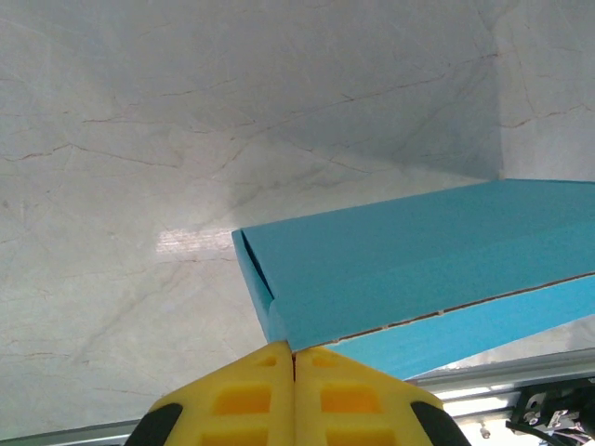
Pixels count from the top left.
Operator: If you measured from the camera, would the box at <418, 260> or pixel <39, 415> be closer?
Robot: box at <418, 260>
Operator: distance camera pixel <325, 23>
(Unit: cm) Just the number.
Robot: 20.3
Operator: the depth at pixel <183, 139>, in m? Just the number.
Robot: 0.217
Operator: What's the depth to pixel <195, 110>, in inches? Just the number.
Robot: 8.3
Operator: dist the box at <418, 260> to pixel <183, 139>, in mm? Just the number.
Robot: 154
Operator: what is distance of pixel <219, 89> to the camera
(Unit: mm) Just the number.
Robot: 208
